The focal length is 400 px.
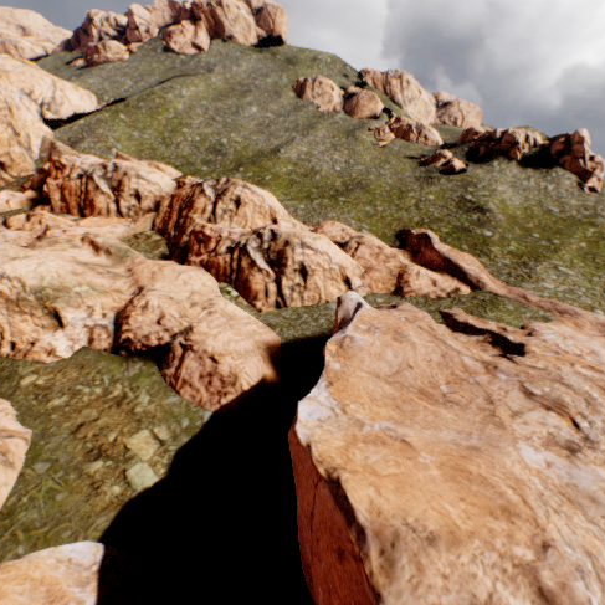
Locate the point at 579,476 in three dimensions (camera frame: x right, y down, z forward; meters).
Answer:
(11.77, 7.38, 15.54)

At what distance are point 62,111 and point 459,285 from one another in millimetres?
83789

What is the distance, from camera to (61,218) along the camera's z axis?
5649 cm

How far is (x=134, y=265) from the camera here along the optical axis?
148ft

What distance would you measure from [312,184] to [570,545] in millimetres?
65532

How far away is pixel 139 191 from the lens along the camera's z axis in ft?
190

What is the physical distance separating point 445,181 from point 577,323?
133 ft

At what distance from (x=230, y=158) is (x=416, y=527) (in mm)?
76676

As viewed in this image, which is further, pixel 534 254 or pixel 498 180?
pixel 498 180

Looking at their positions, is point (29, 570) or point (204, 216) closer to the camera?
point (29, 570)

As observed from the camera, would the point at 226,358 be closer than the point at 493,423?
No

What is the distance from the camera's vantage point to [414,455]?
15.0 metres

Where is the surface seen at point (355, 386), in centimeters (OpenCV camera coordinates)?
(277, 429, 1984)

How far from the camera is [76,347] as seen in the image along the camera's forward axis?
33.5 metres

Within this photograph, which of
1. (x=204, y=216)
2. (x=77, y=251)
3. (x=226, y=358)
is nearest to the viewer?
(x=226, y=358)

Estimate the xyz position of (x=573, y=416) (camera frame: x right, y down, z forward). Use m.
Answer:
(13.72, 5.78, 18.68)

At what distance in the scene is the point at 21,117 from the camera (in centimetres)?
7187

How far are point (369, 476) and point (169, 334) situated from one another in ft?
73.7

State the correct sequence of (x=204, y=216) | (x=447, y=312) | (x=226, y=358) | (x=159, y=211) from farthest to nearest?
1. (x=159, y=211)
2. (x=204, y=216)
3. (x=447, y=312)
4. (x=226, y=358)

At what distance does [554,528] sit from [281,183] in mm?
65252

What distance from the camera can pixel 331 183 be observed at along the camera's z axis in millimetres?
70761

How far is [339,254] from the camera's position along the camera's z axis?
42766 mm

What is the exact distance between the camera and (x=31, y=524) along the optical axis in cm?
2143
